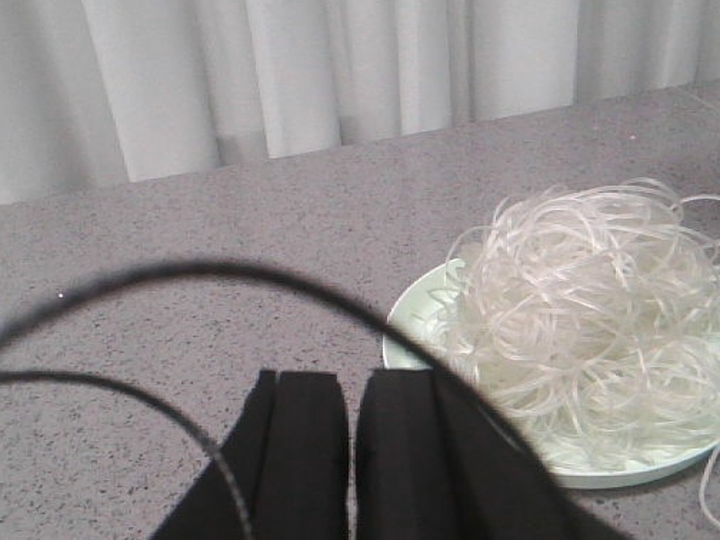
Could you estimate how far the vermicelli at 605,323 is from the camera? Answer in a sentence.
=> Looking through the camera, the vermicelli at 605,323 is about 30.6 centimeters away.
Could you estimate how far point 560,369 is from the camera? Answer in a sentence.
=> Looking through the camera, point 560,369 is about 30.7 centimeters away.
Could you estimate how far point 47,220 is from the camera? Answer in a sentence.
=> Looking through the camera, point 47,220 is about 59.5 centimeters away.
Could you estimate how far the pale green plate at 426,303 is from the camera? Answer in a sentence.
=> Looking through the camera, the pale green plate at 426,303 is about 41.6 centimeters away.
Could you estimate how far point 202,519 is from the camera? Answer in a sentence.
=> Looking through the camera, point 202,519 is about 7.5 centimeters away.
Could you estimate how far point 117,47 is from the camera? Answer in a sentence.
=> Looking through the camera, point 117,47 is about 57.9 centimeters away.
